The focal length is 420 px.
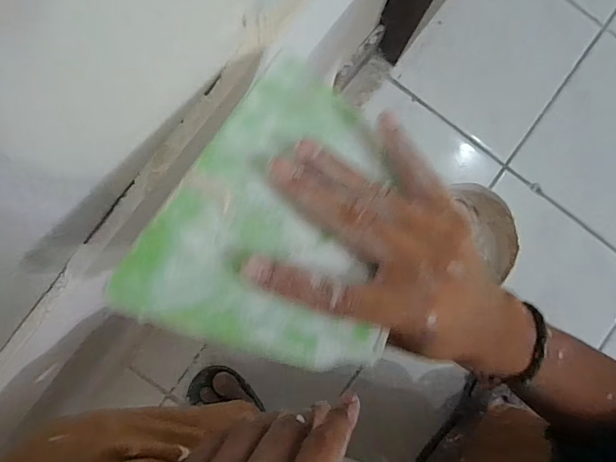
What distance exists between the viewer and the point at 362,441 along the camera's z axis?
674 mm

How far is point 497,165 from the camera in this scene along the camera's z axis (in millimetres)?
687

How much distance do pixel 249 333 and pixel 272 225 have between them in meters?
0.054

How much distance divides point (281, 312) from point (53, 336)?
18.2 cm

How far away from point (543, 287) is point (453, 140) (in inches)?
11.29

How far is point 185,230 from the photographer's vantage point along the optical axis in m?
0.195

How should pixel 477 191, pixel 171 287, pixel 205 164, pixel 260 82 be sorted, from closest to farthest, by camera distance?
pixel 171 287, pixel 205 164, pixel 260 82, pixel 477 191

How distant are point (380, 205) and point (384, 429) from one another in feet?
1.850

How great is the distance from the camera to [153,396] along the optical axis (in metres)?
0.620

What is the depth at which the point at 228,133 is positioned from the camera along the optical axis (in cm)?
22.1

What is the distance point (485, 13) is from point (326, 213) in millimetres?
640

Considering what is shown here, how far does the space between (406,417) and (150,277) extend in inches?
23.07

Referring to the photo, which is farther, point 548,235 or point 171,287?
point 548,235

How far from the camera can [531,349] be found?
0.278 metres

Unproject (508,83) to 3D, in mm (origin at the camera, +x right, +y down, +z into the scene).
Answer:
(327, -240, 681)

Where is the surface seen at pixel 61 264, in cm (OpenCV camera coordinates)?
(-14.4, 2.0, 24.5)

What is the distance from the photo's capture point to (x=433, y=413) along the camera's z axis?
631mm

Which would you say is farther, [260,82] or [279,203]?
[260,82]

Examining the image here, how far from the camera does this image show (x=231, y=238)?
0.203 m

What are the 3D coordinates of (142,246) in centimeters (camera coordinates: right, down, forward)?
(-7.4, 0.7, 18.6)

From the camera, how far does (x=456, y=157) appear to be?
677 mm

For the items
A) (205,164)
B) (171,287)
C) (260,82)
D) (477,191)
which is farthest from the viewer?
(477,191)

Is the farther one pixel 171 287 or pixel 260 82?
pixel 260 82
